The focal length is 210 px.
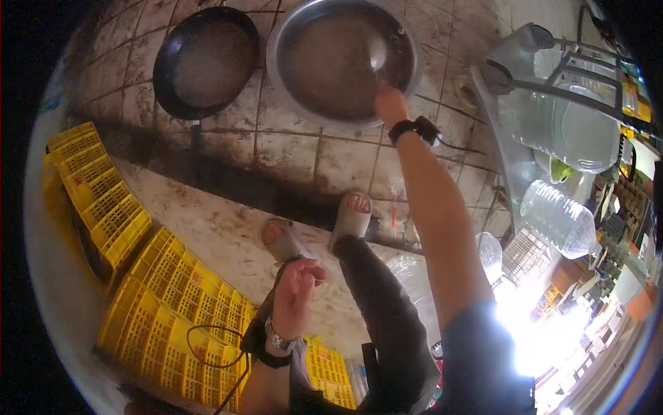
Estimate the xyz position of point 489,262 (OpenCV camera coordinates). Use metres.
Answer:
(0.452, 0.171, 0.549)

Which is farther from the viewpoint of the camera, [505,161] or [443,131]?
[443,131]

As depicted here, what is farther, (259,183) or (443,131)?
(443,131)

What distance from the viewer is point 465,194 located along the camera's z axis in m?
0.883

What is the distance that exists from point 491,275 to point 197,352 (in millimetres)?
991

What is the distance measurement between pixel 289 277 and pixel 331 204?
0.452 m

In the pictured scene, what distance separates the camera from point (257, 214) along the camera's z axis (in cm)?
68.6

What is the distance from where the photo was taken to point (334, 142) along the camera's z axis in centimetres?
65.9

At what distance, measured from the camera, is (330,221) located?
761 mm

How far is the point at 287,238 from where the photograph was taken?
71.1cm

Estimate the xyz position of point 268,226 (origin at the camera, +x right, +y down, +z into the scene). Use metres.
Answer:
(-0.270, 0.063, 0.693)

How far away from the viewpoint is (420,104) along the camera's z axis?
67.0cm

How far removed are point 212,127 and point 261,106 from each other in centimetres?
17.3

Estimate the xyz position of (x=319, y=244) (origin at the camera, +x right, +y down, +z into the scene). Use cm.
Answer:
(-10.7, 14.0, 79.9)

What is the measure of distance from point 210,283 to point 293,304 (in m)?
0.645

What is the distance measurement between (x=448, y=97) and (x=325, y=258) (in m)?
0.809

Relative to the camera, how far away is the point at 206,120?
1.668 feet

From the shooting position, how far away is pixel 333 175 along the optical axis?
0.709 metres

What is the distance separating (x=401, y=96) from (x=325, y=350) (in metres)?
1.447

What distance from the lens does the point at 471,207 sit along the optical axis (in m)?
0.941
